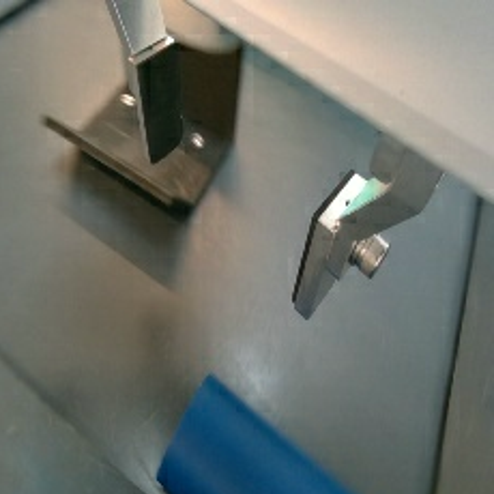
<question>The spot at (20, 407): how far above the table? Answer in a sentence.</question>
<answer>Its height is 1.9 cm.</answer>
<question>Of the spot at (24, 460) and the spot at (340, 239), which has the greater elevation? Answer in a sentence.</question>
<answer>The spot at (340, 239) is higher.</answer>
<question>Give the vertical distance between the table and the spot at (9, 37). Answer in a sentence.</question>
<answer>It's 0.0 cm up.</answer>
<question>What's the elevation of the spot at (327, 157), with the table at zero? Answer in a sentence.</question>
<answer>Its height is 0.0 cm.</answer>
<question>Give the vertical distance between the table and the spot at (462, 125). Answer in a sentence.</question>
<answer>Its height is 17.4 cm.</answer>
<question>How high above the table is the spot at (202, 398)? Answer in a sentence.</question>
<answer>It's 3.4 cm up.</answer>
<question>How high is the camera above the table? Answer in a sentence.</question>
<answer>It's 21.0 cm up.</answer>
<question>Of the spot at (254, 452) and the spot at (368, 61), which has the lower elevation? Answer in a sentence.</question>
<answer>It's the spot at (254, 452).</answer>
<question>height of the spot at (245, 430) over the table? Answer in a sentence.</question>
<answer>It's 3.5 cm up.</answer>
